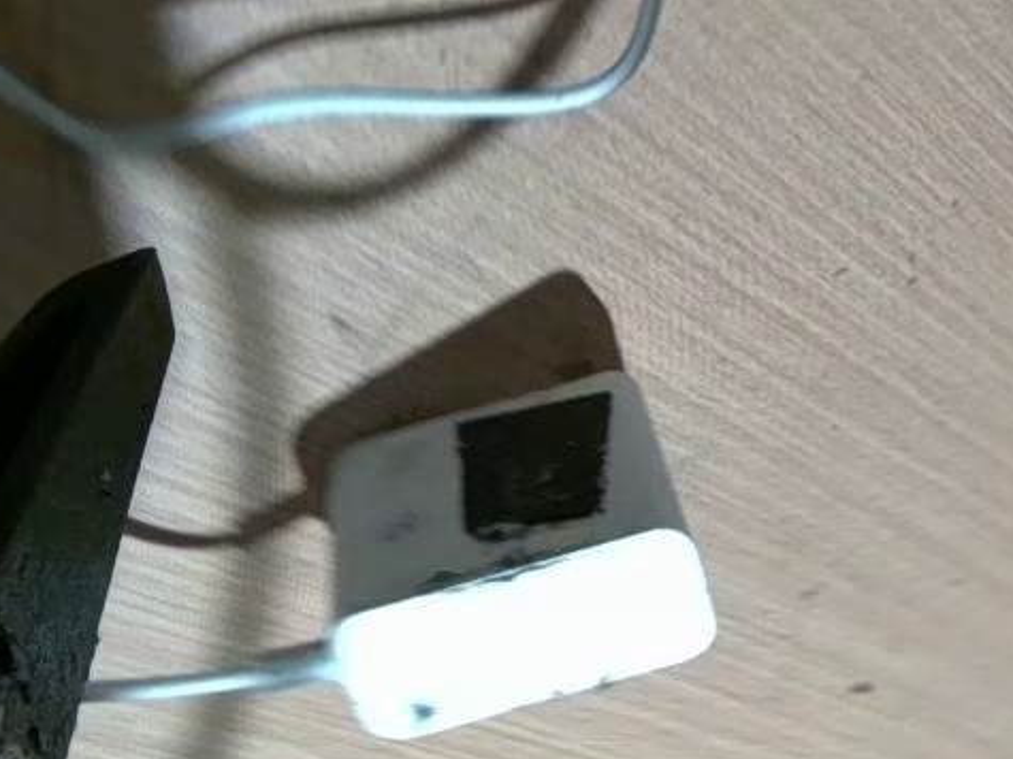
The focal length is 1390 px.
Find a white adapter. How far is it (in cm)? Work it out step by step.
Pixel: (519, 566)
Edges: (337, 603), (678, 509)
Span in pixels = sqrt((678 - 337)^2 + (603 - 509)^2) = 354 px
Actual span ≈ 5.3 cm
Depth = focal length * actual span / span in pixels = 1390 * 5.3 / 354 = 20.8 cm
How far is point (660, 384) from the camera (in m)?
0.27
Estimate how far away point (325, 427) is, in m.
0.23
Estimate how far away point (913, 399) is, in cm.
31.0
